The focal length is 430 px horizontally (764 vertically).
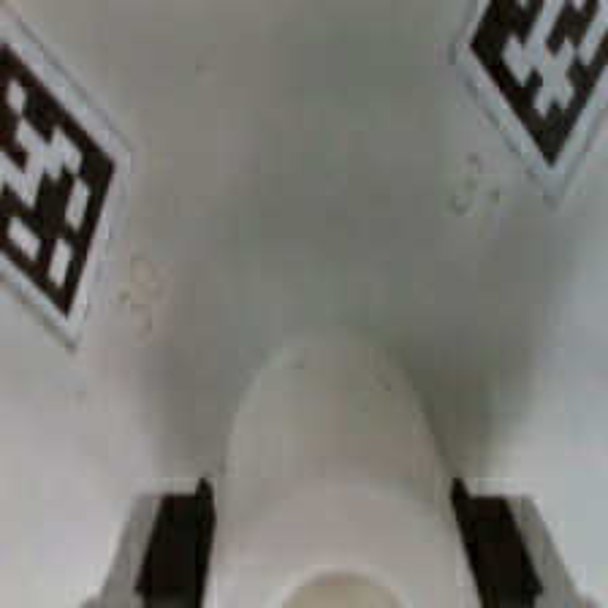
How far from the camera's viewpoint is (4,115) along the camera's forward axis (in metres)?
0.082
